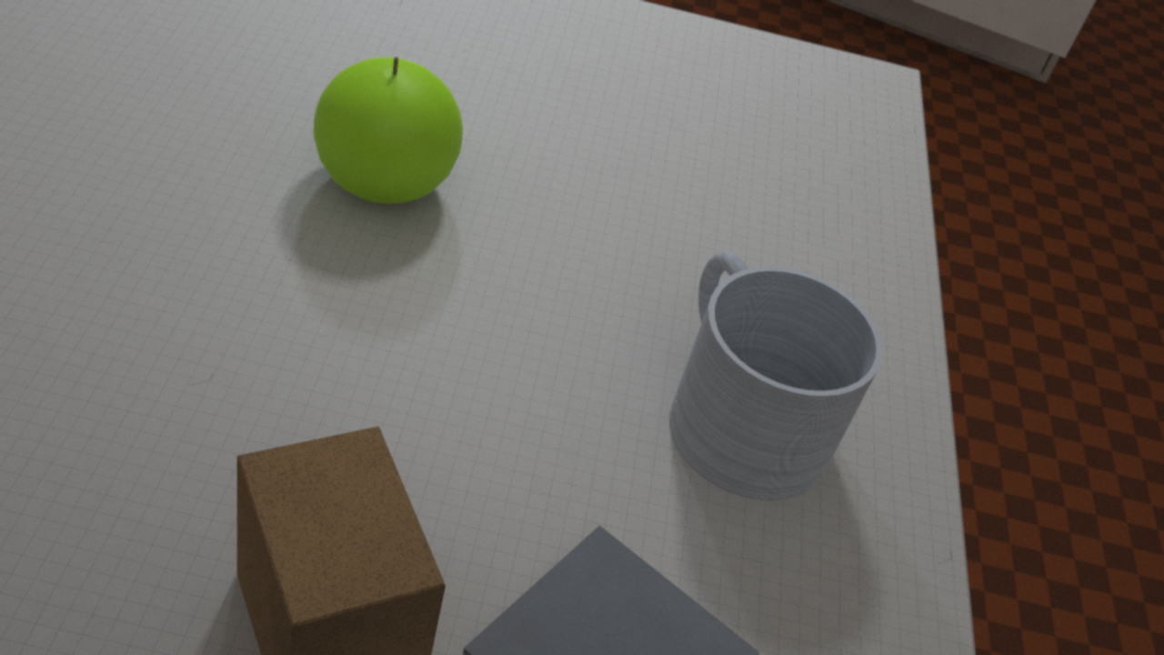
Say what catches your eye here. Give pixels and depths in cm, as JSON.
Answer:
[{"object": "mug", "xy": [787, 346], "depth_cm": 66.0}]

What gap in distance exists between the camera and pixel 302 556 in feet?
1.495

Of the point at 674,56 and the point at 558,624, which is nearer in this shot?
the point at 558,624

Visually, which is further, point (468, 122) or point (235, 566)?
point (468, 122)

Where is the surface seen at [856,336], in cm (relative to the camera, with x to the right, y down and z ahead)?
(13.6, 0.4, 62.4)

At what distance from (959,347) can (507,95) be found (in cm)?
104.5

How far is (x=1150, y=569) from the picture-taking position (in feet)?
4.844

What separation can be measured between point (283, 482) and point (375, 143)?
251 mm

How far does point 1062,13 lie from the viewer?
1.937 m

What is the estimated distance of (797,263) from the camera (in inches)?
29.94

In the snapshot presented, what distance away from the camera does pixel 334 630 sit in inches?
17.69

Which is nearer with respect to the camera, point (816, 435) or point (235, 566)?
point (235, 566)

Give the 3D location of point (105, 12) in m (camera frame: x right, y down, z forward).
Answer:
(-0.305, -0.202, 0.806)

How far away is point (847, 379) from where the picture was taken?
24.92 inches

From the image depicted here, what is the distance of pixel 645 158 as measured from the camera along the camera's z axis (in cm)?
80.6

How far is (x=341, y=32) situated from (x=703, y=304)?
0.336 m

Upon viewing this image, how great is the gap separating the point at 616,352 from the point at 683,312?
0.182 ft

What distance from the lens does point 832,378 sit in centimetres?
64.7
